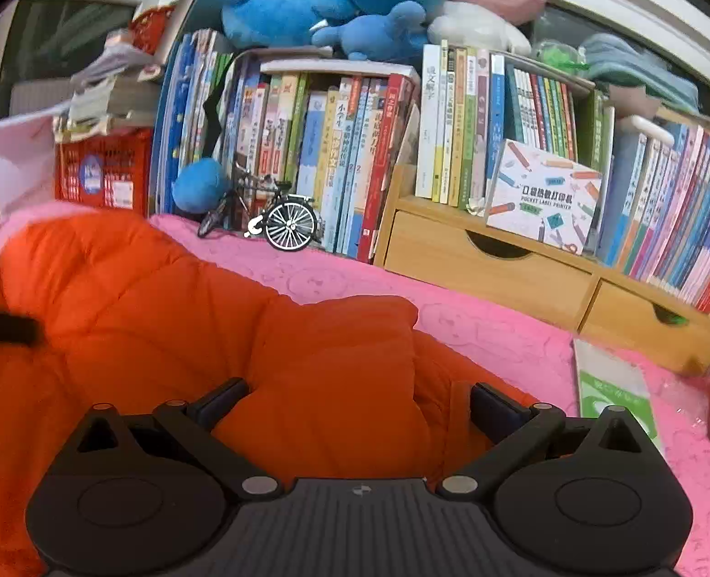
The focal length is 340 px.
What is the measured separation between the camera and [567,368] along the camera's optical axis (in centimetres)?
26.8

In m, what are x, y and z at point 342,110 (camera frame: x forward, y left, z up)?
(0.375, 0.017, 0.218)

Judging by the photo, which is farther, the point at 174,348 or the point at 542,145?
the point at 542,145

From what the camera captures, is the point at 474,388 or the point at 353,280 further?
the point at 353,280

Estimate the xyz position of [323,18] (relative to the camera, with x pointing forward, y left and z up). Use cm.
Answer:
(34.0, 4.3, 35.3)

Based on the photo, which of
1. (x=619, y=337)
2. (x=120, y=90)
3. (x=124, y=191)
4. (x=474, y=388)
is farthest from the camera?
(x=124, y=191)

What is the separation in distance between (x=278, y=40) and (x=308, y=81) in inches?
3.10

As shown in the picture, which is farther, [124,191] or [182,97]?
[124,191]

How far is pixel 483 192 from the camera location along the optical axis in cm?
38.1

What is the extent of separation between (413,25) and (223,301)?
381mm

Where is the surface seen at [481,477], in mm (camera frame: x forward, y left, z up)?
(56, -25, -37)

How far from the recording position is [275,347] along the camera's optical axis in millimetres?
135

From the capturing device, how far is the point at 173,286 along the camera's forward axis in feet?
0.482

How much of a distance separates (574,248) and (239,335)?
33.4 centimetres

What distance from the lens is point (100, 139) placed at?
42.6 cm

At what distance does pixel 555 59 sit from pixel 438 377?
45.2cm

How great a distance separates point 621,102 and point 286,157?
435 millimetres

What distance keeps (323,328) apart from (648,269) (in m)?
0.400

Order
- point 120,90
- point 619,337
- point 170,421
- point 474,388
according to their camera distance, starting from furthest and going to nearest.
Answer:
point 120,90 → point 619,337 → point 474,388 → point 170,421

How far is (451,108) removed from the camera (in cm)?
36.2

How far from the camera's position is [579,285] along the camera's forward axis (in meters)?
0.310

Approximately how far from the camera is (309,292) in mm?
324

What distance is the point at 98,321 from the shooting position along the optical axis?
130mm
